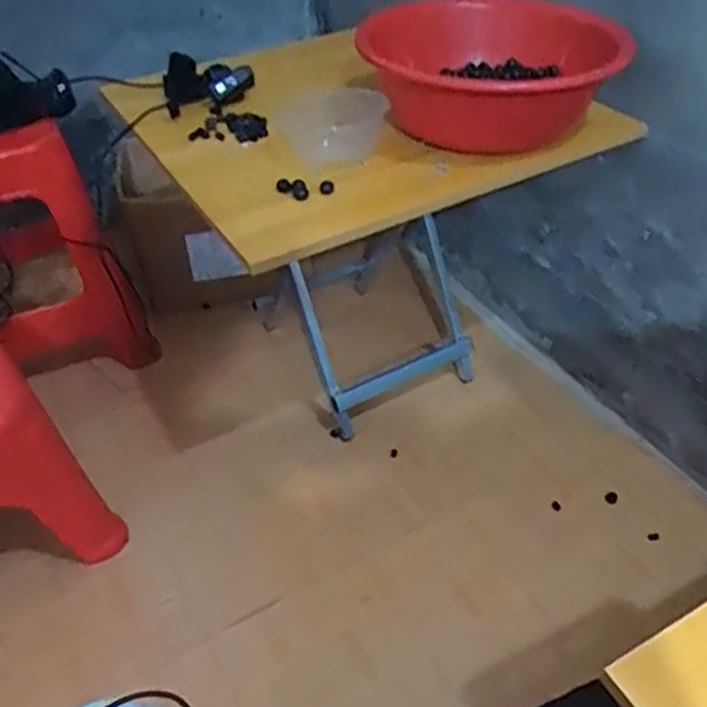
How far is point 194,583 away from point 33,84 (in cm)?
81.6

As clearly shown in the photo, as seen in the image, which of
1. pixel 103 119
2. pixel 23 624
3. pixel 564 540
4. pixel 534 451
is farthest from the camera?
pixel 103 119

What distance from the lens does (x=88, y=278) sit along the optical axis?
47.63 inches

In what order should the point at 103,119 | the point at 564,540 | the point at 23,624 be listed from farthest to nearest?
the point at 103,119, the point at 564,540, the point at 23,624

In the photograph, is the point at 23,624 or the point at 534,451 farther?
the point at 534,451

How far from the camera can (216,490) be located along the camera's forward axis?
115.0 cm

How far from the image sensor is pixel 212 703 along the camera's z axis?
87.9cm

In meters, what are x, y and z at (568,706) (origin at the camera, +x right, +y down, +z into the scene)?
(0.138, 0.226, 0.447)

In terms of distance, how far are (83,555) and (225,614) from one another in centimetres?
22.5

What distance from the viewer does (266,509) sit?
1124 mm

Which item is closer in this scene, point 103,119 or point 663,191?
point 663,191

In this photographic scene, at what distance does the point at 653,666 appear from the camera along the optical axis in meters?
0.415

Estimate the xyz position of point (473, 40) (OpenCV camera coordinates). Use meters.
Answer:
(0.177, -0.463, 1.033)

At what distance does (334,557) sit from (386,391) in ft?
1.135

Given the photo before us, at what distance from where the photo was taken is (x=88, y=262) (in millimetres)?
1182

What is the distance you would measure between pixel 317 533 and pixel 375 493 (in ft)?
0.385

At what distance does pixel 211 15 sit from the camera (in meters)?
1.814

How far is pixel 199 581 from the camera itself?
1022mm

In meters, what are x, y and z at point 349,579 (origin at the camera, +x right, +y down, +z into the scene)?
(-0.006, 0.324, 0.999)

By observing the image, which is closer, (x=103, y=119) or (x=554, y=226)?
(x=554, y=226)

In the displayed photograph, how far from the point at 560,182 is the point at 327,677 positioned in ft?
2.804

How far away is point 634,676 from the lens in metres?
0.414

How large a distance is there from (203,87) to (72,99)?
10.10 inches
